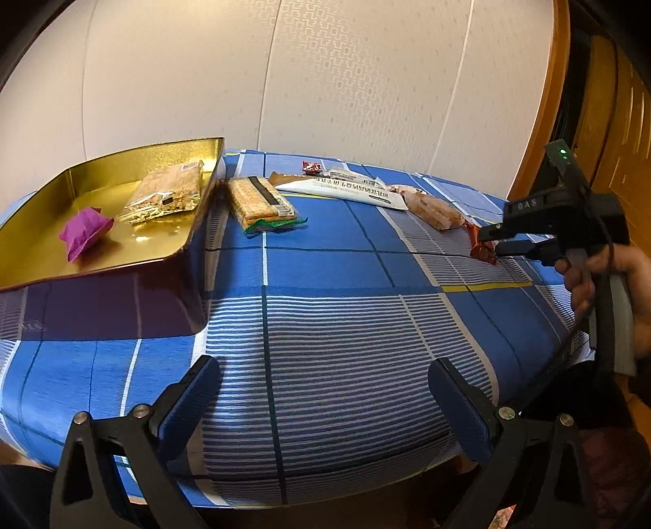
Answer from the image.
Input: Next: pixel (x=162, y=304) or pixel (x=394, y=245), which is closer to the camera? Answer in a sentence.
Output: The nearer one is pixel (x=162, y=304).
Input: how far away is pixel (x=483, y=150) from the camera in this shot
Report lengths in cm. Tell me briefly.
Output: Roughly 50.4 cm.
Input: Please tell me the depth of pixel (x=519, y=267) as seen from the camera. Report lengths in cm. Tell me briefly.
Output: Approximately 25.9 cm.
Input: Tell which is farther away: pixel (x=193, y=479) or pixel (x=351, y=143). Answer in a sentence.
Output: Pixel (x=351, y=143) is further away.
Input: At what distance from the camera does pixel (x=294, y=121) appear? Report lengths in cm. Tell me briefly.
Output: Close to 39.5 cm.
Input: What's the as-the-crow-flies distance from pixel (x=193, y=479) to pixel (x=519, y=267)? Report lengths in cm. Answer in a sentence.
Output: My estimate is 38.2 cm.
